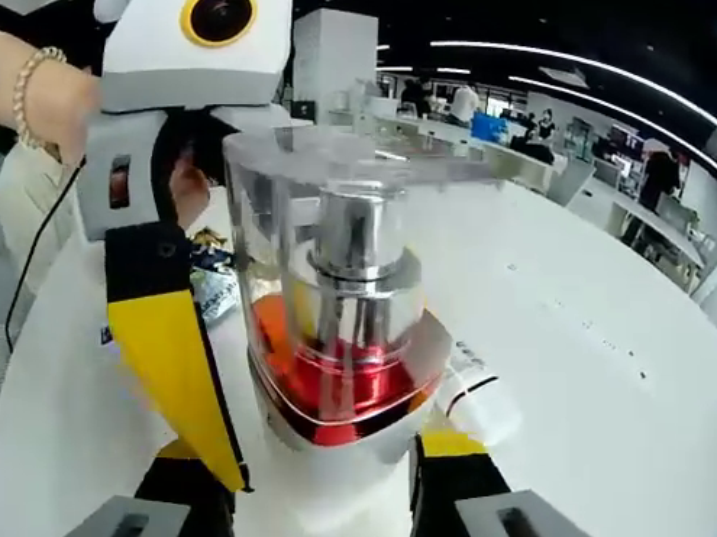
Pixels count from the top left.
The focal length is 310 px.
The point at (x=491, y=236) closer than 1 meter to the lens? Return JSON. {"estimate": true}
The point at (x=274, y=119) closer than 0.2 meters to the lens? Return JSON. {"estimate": true}
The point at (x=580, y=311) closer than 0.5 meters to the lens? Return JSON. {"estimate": true}
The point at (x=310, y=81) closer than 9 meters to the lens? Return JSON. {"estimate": true}
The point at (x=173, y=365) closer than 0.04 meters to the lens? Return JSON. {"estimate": false}
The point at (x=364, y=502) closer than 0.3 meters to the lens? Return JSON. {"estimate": true}
